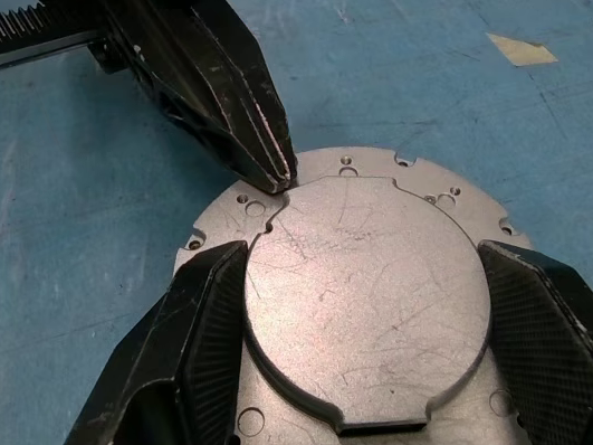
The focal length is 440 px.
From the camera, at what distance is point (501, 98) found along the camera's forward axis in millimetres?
191

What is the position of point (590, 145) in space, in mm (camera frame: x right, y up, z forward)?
(123, 32, 177)

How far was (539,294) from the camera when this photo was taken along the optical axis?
0.07m

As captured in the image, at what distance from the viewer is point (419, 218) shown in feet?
0.35

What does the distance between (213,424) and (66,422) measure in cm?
6.7

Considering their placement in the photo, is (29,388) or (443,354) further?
(29,388)

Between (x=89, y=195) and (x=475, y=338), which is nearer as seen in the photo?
(x=475, y=338)

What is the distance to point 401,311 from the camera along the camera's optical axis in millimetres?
92

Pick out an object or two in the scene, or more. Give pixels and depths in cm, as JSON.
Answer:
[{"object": "lid", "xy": [371, 296], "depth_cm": 9.4}]

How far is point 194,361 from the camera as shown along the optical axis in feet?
0.22

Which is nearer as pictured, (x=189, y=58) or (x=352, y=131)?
(x=189, y=58)

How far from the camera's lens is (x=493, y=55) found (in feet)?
0.68

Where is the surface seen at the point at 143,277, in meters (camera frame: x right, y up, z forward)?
(-0.048, -0.017, 0.142)

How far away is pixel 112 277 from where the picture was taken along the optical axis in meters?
0.14

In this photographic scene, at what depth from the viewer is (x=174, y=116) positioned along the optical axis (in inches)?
4.70

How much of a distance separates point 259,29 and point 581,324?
0.20m

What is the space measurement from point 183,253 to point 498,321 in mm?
72

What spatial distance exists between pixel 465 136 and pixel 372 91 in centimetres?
4.5
